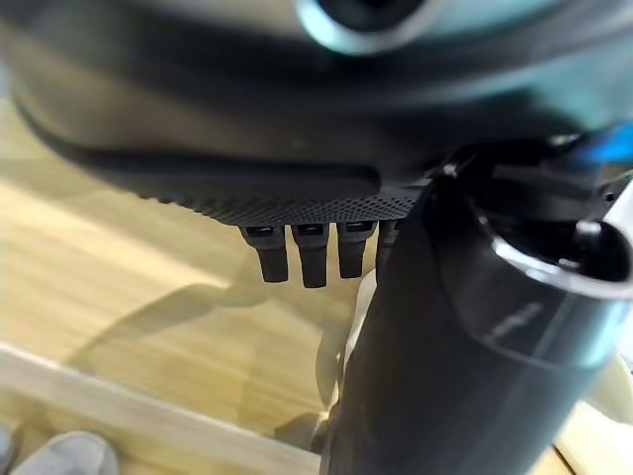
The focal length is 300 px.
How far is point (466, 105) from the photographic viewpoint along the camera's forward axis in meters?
0.047

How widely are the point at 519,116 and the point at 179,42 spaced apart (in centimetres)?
5.1

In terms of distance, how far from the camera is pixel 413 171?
6.1 cm

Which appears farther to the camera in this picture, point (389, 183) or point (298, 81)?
point (389, 183)

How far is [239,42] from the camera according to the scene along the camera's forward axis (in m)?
0.039

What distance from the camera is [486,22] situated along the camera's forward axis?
1.55 inches

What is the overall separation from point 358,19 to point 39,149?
0.289 meters

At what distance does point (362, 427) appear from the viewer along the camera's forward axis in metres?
0.076

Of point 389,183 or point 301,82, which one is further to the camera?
point 389,183

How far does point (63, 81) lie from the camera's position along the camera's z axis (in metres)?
0.045

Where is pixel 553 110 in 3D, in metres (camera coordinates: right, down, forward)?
(0.035, -0.023, 0.048)

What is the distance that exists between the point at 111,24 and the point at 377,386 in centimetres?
7.9

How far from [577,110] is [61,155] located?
3.62 inches

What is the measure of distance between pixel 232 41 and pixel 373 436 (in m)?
0.083

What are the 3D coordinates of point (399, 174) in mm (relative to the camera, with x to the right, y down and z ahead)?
(14, -16, 61)

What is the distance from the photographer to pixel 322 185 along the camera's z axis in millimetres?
65

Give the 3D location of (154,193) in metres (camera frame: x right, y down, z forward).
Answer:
(-0.037, -0.012, 0.063)

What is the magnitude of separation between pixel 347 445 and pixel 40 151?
289mm

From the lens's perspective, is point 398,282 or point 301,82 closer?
point 301,82

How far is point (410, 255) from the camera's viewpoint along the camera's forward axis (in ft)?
0.202

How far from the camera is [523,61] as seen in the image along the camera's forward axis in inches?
1.67
